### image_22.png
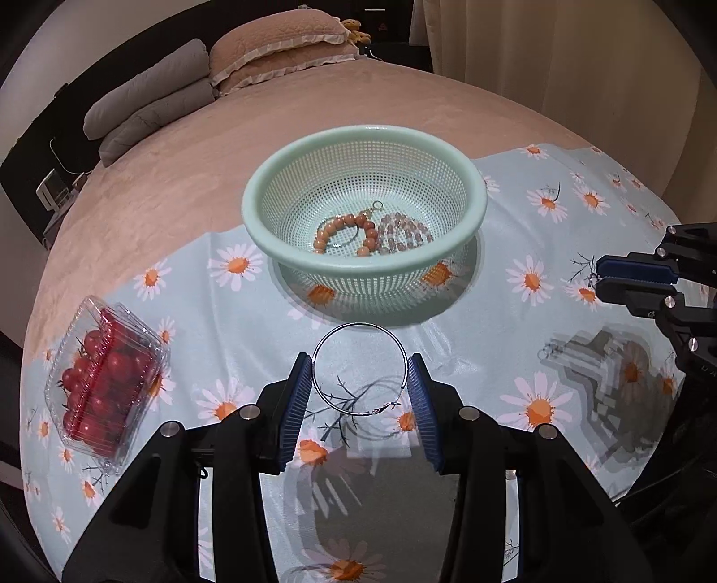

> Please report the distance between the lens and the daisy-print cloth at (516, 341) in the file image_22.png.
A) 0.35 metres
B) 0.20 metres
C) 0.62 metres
B
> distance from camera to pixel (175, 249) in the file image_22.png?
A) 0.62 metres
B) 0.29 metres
B
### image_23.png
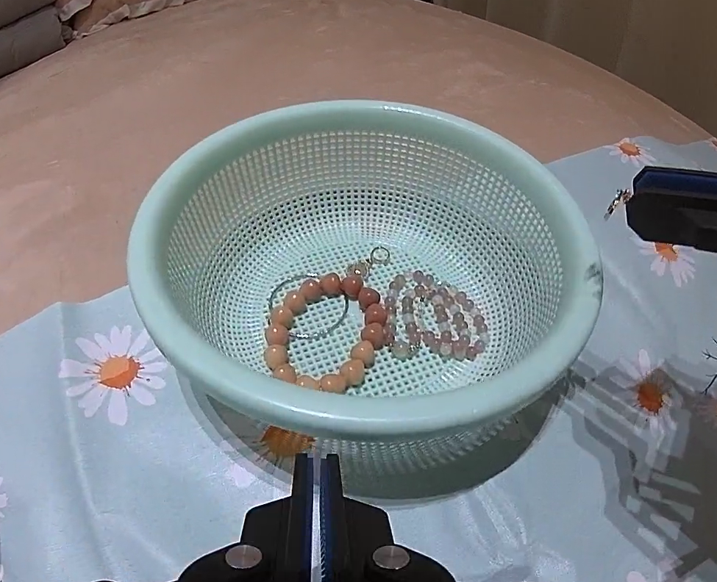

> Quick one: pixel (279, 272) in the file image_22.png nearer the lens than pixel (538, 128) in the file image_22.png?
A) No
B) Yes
B
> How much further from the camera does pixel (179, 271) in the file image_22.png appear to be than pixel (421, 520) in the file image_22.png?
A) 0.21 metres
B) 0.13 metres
B
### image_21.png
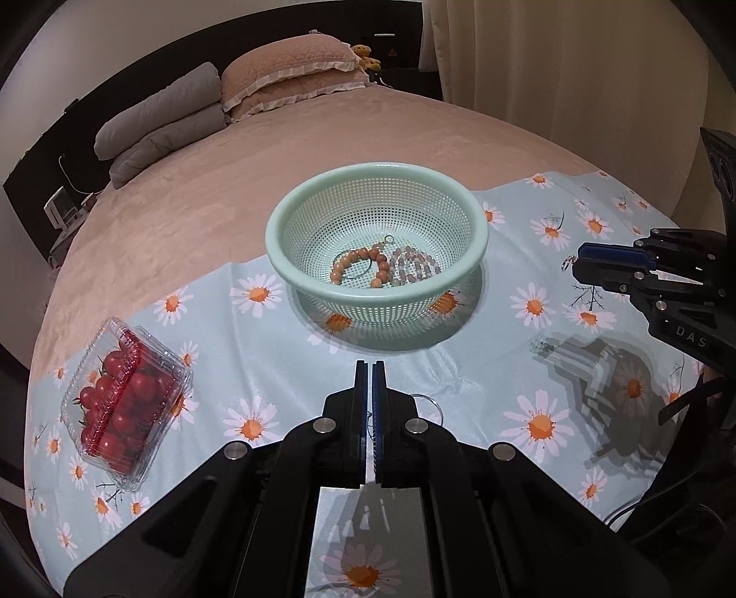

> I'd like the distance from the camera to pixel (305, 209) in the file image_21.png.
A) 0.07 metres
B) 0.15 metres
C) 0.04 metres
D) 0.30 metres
D
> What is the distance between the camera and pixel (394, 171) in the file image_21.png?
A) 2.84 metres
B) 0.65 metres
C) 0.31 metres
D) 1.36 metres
C
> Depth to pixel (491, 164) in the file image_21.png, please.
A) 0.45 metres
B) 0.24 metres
A
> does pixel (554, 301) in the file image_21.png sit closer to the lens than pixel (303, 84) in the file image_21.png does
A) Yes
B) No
A
